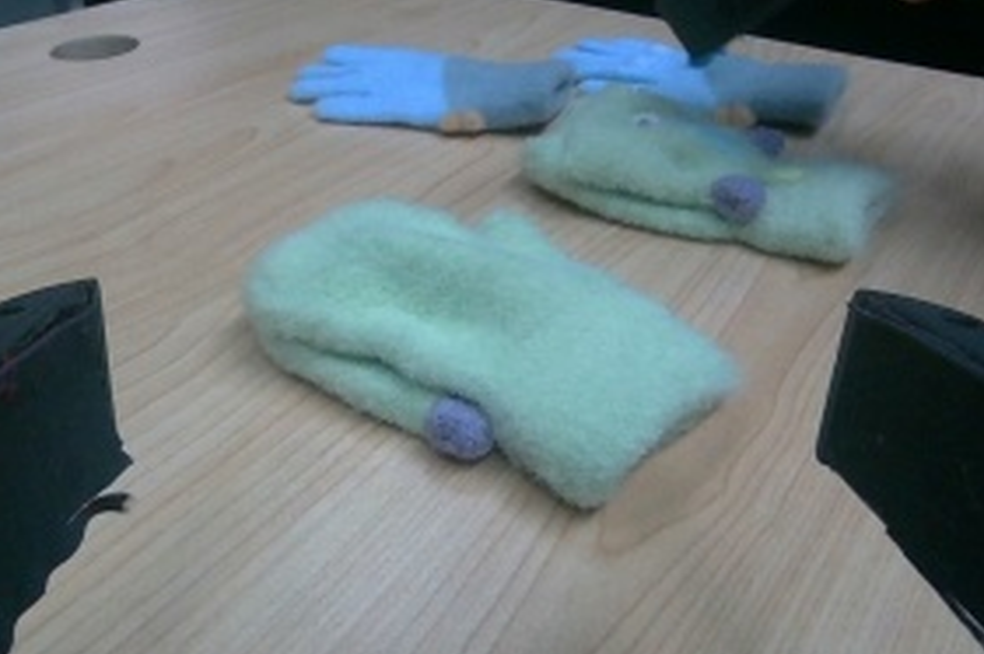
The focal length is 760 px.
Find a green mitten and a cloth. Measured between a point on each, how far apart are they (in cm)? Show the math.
Green mitten: pixel (474, 337), depth ≈ 18.0 cm
Cloth: pixel (376, 85), depth ≈ 35.4 cm
Gap in the image plane ≈ 11.0 cm
Depth gap = 35.4 − 18.0 = 17.4 cm
Distance = √(gap in the image plane² + depth gap²) = √(11.0² + 17.4²) = 20.6 cm
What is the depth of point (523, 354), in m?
0.175
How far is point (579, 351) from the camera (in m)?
0.175
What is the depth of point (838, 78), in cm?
33.2
